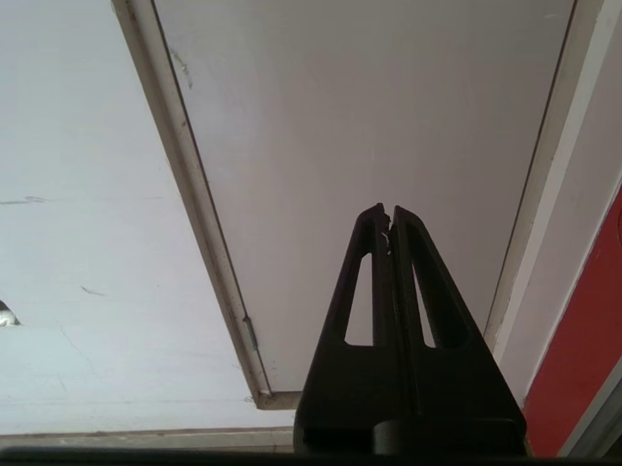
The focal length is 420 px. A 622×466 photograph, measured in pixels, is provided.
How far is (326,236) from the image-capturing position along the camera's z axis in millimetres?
700

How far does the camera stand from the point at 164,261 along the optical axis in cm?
71.9

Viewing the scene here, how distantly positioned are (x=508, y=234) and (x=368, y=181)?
260mm

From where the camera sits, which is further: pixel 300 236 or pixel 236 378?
pixel 236 378

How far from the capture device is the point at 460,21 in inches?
19.08

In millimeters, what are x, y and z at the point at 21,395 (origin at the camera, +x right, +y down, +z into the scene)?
(-663, 374, 1028)

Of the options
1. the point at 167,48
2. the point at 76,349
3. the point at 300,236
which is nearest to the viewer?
the point at 167,48

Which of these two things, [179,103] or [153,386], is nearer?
[179,103]

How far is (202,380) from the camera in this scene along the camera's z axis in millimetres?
950

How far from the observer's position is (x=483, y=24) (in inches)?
19.08

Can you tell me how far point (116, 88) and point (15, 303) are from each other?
0.509m

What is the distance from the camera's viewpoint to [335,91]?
548 mm

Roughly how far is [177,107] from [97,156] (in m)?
0.132

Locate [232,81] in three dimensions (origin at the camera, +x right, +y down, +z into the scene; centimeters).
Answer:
(-9.8, -19.2, 54.9)

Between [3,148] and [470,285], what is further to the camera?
[470,285]

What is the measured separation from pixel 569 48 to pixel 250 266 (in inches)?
22.64

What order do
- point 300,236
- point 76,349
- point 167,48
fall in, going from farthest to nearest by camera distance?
point 76,349 > point 300,236 > point 167,48

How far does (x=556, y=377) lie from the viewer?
2.501ft

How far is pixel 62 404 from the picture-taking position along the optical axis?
1.047 meters

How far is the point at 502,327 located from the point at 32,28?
0.865 metres

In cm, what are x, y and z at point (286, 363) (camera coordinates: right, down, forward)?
(-5.1, 28.7, 93.7)

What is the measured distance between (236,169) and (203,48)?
0.554 feet

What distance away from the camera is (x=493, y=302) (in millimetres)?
785
